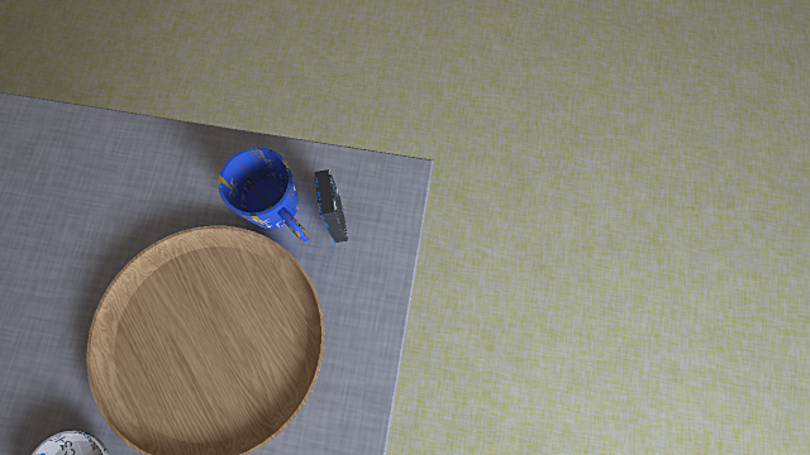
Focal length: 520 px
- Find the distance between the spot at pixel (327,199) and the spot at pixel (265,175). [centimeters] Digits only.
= 14
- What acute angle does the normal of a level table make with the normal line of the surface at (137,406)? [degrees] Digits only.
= 2
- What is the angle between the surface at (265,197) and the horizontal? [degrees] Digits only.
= 0
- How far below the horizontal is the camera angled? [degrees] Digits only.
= 75
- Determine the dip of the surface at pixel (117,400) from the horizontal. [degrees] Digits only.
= 24
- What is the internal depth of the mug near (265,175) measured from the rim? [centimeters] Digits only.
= 7
